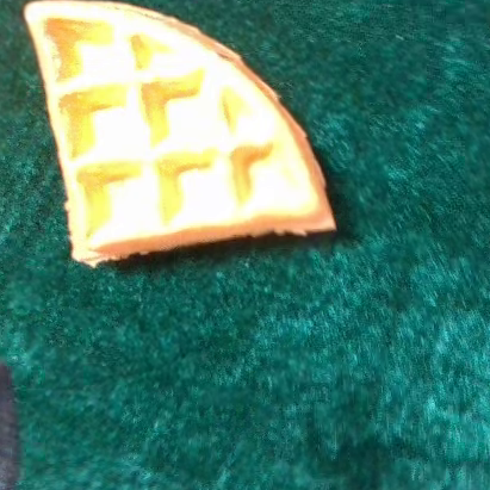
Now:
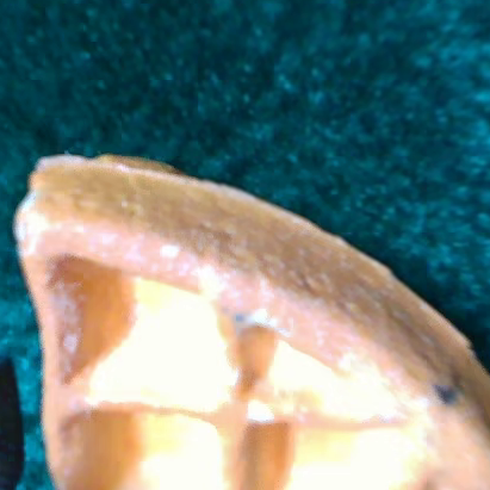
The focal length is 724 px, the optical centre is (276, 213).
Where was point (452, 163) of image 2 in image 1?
out of view
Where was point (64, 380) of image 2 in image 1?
[57, 81]
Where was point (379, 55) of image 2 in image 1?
out of view
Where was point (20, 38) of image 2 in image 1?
out of view
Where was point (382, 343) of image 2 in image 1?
[193, 38]
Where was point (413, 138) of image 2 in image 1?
out of view
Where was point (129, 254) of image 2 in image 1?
[78, 12]
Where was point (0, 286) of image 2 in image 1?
[12, 103]
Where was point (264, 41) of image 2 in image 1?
out of view
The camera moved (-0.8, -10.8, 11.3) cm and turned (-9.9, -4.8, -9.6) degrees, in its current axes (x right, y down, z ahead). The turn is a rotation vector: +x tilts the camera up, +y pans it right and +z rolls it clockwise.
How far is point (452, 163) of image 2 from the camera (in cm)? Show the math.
Match in image 1: out of view, so can't triangulate
Depth by eye ≈ 12.1 cm
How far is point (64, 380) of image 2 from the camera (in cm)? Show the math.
Match in image 1: (57, 81)
Lens distortion: small
With the camera's turn undone = (57, 81) rotated by (9.9, 4.8, 9.6) degrees = (148, -81)
Disparity in y = -81 − 380 = -461 px
Pixels from centre = -81 − 213 = -294 px
Depth = (focal length × move down − pixels from centre × move ahead) ÷ disparity = (724 × (-10.8) − (-294) × 11.3) ÷ (-461) = (-7819.2 − (-3322.2)) ÷ (-461) = -4497 ÷ (-461) = 9.8 cm
